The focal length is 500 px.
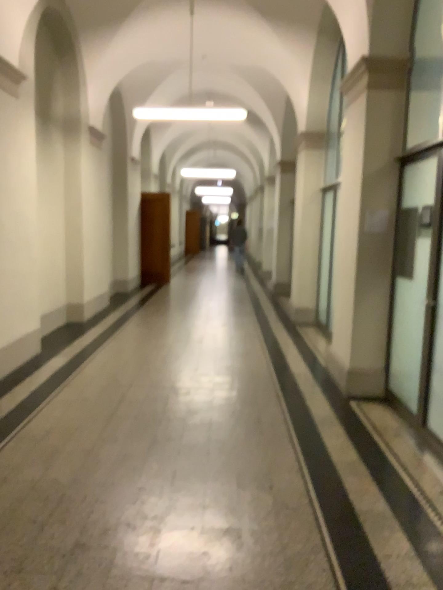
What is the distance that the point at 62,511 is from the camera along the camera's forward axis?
2676mm

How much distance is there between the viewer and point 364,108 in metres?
4.47

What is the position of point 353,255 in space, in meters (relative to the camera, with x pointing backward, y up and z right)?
(-4.75, 0.36, 1.24)

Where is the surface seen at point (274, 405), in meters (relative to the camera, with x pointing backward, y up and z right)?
(-4.31, -0.97, 0.45)

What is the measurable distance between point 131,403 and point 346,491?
201 centimetres

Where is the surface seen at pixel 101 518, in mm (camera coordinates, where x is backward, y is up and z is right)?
(-2627, -1184, -635)

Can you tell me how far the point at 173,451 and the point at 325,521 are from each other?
1166mm

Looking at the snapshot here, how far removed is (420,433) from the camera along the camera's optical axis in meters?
3.78

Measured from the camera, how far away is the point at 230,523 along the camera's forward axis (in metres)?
2.61

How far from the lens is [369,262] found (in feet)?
15.0

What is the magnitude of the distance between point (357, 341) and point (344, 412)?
764mm

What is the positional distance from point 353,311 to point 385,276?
0.44 metres

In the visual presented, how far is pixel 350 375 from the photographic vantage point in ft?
15.4

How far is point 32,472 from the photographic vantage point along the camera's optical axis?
10.1ft

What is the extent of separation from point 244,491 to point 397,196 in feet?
10.1

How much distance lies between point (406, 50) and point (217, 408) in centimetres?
350

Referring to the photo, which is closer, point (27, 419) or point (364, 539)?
point (364, 539)

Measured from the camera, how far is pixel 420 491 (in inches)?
117

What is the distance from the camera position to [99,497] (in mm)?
2814
